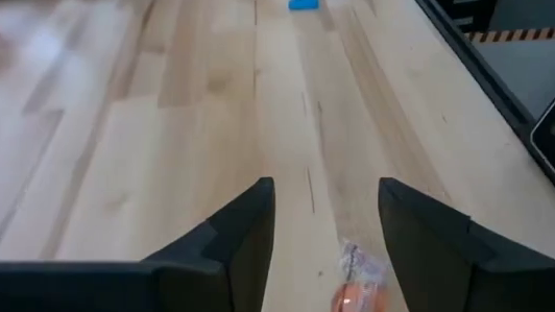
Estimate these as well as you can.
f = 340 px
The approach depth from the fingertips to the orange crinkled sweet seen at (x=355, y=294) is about 4 cm.
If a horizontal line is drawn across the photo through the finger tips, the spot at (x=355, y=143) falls above it.
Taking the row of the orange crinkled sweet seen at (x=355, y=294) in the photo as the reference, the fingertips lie above it.
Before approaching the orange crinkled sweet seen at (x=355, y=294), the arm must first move 2 cm to the right and 9 cm down.
